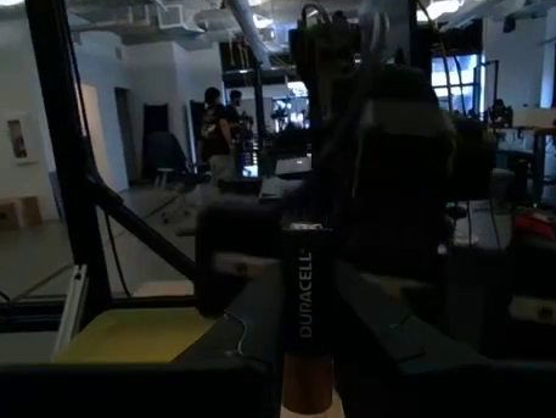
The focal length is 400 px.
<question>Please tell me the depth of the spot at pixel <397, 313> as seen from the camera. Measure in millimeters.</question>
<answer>Approximately 75mm.</answer>
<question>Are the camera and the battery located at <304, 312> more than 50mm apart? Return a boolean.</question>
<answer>True</answer>
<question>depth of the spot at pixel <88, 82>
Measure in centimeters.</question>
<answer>Approximately 503.4cm.</answer>
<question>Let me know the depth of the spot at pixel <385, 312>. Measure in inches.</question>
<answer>Approximately 3.0in.</answer>
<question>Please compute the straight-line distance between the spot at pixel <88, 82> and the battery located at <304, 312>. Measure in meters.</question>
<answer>Approximately 5.771m.</answer>
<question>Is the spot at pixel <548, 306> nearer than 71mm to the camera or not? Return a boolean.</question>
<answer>False</answer>
